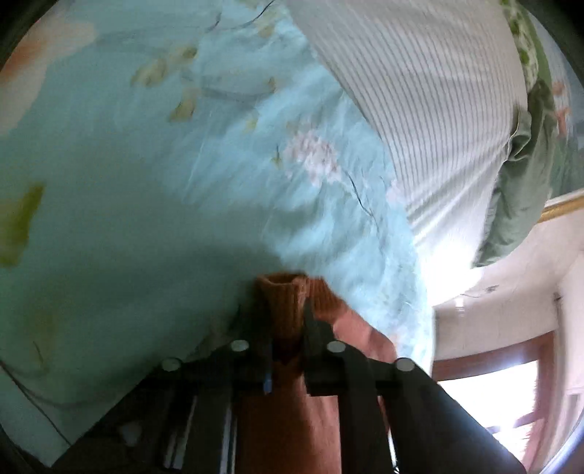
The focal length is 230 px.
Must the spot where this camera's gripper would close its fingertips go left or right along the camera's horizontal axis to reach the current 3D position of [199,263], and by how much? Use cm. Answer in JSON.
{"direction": "left", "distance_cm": 4.7}

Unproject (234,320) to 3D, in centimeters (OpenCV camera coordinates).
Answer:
(-3.1, 4.5, 12.6)

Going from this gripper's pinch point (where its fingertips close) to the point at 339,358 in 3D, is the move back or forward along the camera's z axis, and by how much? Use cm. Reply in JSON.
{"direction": "back", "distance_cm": 5.7}

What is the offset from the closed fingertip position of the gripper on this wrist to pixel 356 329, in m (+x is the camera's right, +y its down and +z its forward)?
(0.060, 0.038, 0.048)

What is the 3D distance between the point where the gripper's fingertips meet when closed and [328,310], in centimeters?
3.6

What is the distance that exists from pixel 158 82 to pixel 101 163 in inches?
2.79

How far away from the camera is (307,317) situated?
102 millimetres

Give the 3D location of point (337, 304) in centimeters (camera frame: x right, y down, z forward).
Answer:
(3.6, 4.3, 15.7)

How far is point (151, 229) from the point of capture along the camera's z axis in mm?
95

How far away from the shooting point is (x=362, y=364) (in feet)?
0.220

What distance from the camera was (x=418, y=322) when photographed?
514 mm

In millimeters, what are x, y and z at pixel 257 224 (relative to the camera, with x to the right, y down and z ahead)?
(-20, -14, 151)

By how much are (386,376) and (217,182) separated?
133 millimetres

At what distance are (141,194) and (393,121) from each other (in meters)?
0.356

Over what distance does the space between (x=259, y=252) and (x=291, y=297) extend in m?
0.054

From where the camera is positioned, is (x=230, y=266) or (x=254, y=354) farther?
(x=230, y=266)

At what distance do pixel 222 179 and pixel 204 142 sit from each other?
2.8 cm

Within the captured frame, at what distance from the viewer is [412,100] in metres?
0.257

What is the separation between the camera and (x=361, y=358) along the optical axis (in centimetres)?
7.0

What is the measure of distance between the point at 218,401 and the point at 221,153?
0.445 feet

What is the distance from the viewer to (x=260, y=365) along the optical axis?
0.073 metres

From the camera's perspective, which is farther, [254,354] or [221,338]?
[221,338]

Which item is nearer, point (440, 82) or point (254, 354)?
point (254, 354)

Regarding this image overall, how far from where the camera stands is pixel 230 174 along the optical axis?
13.8 centimetres

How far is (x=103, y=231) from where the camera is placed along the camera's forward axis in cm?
7.5

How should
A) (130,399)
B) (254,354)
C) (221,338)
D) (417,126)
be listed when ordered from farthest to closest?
(417,126) → (221,338) → (254,354) → (130,399)

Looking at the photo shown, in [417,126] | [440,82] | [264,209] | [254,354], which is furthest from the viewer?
[417,126]
